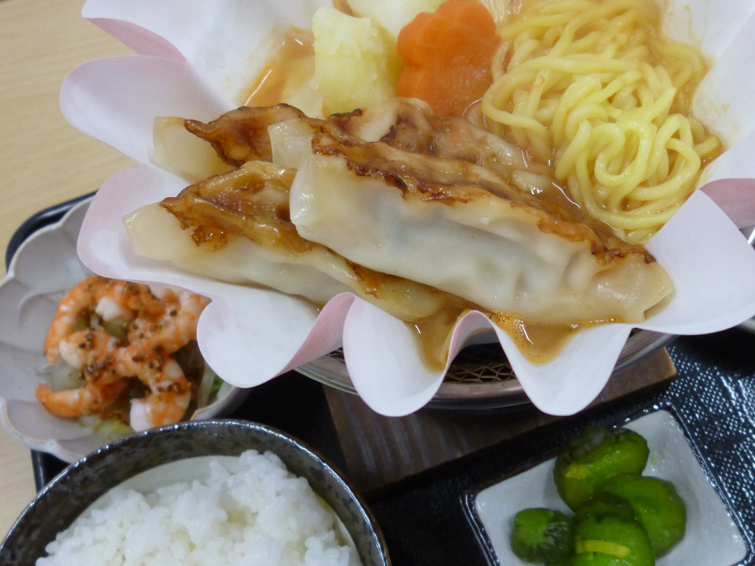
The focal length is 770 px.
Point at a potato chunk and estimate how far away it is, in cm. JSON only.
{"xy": [353, 61], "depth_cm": 23.3}
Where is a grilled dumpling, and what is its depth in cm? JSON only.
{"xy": [461, 228], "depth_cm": 19.6}
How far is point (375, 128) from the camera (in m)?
0.209
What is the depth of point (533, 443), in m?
0.288
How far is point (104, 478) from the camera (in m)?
0.248
